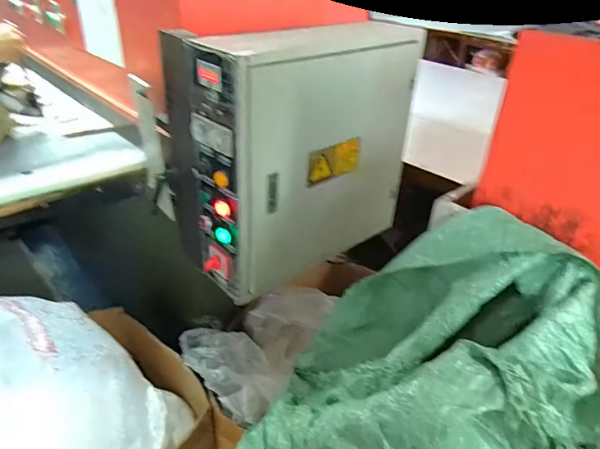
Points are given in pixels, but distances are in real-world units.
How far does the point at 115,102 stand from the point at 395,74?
0.840 m

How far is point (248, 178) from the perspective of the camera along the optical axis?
31.67 inches

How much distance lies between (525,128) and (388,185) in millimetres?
607

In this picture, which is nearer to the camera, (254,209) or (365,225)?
(254,209)

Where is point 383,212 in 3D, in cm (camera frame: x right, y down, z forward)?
(21.0, -3.0, 115.0)

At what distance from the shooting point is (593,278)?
465 millimetres

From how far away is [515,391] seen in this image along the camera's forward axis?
1.373 ft

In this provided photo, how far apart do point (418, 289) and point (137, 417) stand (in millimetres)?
668

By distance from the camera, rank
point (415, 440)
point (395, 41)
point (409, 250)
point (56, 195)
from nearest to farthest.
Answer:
point (415, 440) < point (409, 250) < point (395, 41) < point (56, 195)

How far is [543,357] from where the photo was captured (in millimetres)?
443

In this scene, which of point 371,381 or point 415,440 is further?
point 371,381

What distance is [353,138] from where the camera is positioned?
967 mm

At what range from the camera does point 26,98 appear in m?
1.178

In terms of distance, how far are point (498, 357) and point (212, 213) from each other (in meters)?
0.598

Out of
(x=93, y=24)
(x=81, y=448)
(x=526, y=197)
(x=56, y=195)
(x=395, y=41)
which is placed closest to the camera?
(x=526, y=197)

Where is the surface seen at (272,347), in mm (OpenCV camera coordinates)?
(-73, 329, 1216)

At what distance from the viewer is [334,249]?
110.2 centimetres

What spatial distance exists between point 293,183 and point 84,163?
655 mm

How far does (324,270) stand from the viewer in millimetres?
1556

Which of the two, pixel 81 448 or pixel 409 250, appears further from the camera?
pixel 81 448

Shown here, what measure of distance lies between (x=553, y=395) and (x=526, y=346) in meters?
0.048

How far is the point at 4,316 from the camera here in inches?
37.33

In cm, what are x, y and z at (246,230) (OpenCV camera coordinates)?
(-10.1, 1.2, 85.8)
